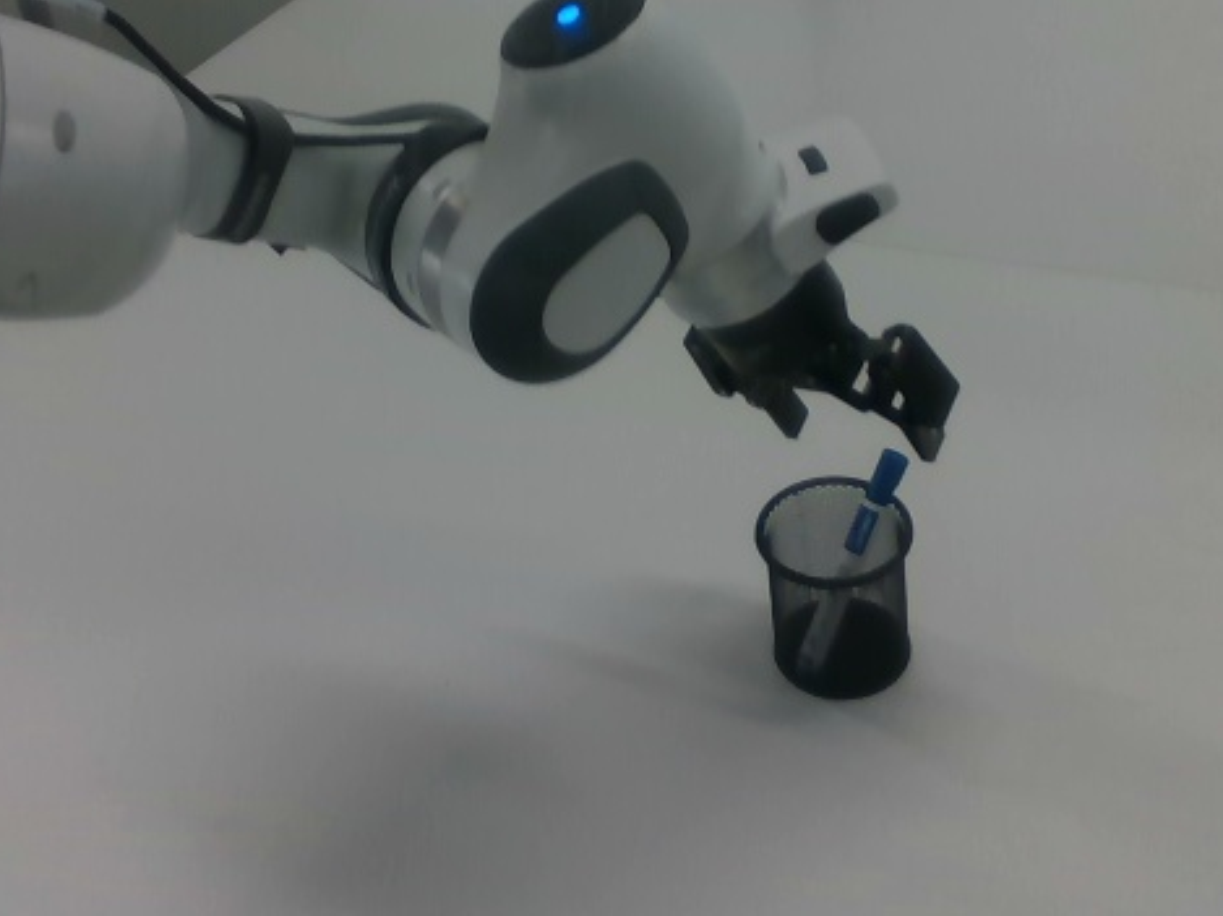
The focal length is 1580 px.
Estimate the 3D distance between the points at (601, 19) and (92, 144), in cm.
23.3
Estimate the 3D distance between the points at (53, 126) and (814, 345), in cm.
41.5
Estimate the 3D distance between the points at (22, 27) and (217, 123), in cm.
14.0
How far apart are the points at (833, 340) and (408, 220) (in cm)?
23.7
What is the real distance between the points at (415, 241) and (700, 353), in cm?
23.8
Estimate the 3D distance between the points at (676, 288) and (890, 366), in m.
0.124
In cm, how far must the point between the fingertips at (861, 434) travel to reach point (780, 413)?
4.8
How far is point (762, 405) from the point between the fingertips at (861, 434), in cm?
6.0
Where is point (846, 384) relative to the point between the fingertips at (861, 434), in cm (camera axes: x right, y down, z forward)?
-2.1, -3.3, -7.4
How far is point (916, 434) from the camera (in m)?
0.868
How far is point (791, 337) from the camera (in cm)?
80.6
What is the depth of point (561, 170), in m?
0.685
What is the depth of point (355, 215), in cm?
75.5
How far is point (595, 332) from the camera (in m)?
0.702
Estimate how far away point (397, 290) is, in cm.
74.7
